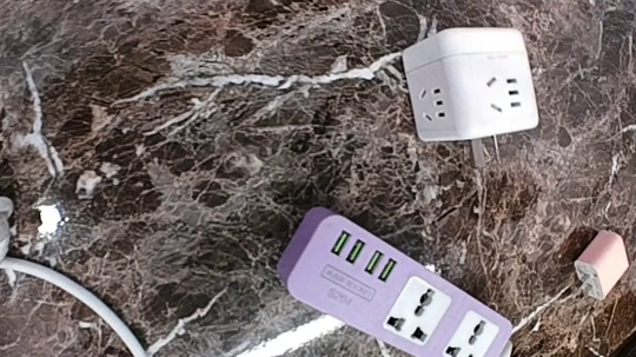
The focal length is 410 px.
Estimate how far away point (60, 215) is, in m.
0.19
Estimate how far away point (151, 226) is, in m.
0.21
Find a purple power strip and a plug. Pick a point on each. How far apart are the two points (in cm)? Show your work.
Purple power strip: pixel (337, 268), depth ≈ 20.8 cm
Plug: pixel (470, 81), depth ≈ 17.9 cm
Gap in the image plane ≈ 11.3 cm
Depth gap = 20.8 - 17.9 = 2.9 cm
Distance = sqrt(gap in the image plane^2 + depth gap^2) = sqrt(11.3^2 + 2.9^2) = 11.7 cm
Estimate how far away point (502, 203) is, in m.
0.26
